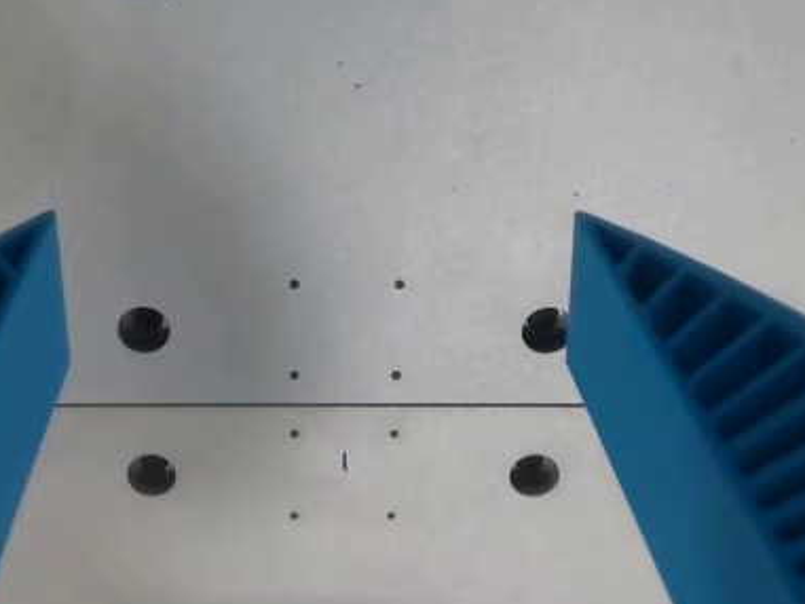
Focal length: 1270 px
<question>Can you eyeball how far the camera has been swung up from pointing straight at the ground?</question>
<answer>28°</answer>
